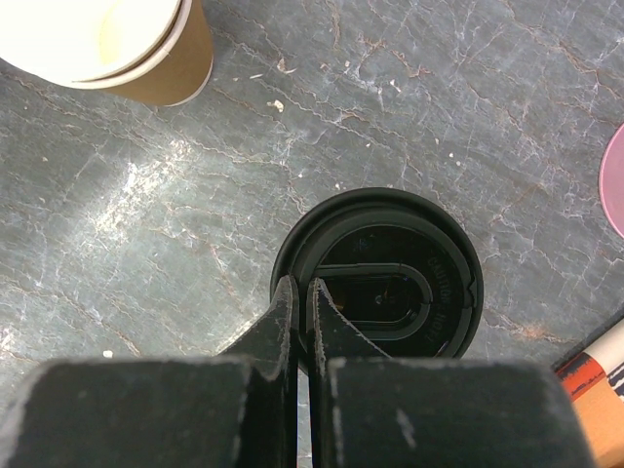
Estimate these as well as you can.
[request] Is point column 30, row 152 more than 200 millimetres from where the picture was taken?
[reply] yes
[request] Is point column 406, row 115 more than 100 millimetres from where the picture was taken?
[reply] yes
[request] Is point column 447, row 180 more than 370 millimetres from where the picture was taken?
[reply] no
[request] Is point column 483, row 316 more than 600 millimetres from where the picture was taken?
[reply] no
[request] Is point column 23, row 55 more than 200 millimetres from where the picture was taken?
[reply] no
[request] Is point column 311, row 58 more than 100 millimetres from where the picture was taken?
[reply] yes
